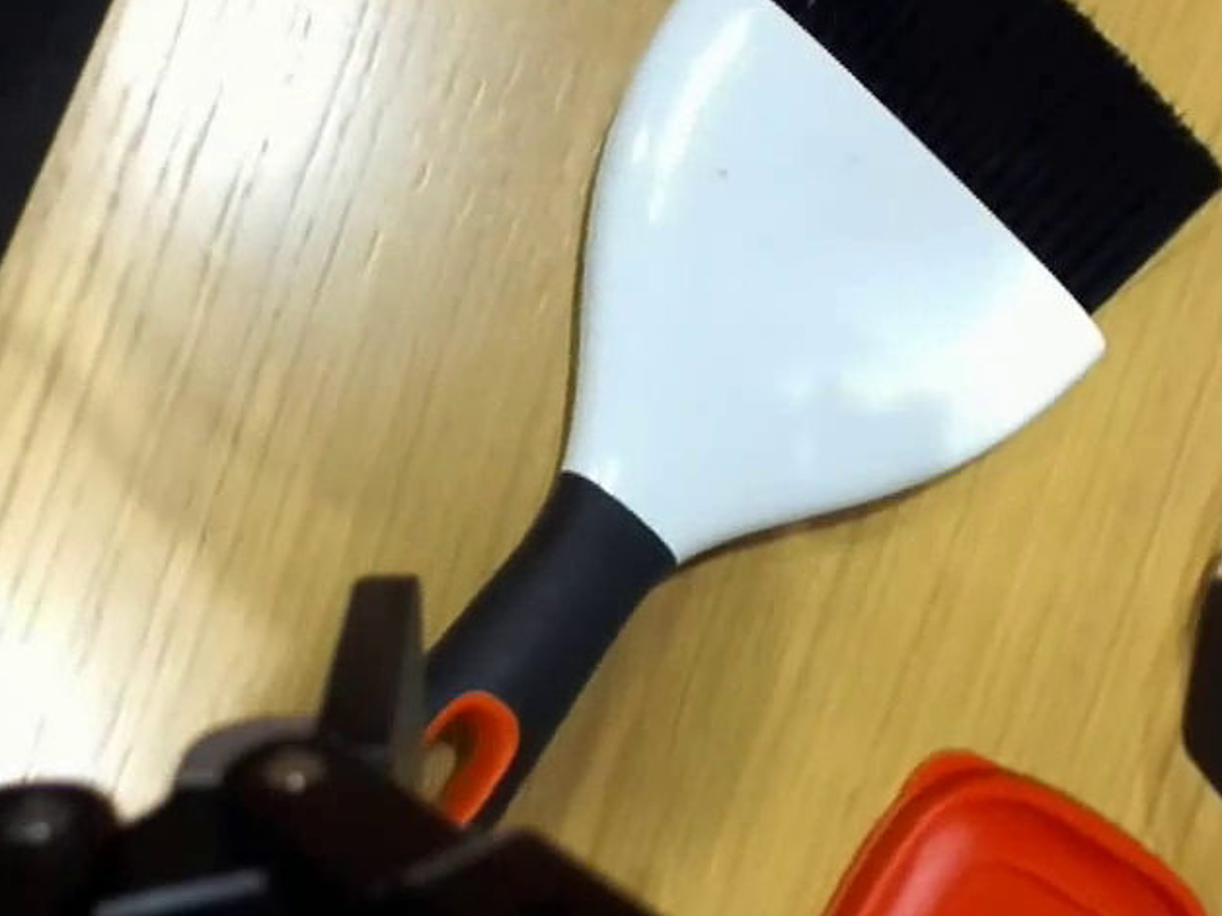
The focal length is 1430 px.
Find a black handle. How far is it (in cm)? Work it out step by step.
Pixel: (519, 651)
Endpoints: (456, 745), (624, 506)
Size in pixels = √((624 − 456)² + (745 − 506)²) = 292 px
Actual size ≈ 7.0 cm
Depth = focal length × actual size ÷ size in pixels = 1430 × 7.0 ÷ 292 = 34.3 cm
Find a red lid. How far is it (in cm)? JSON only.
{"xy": [996, 866], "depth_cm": 38.9}
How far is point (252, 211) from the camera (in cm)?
34.8
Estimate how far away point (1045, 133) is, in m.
0.396
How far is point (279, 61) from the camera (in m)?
0.350
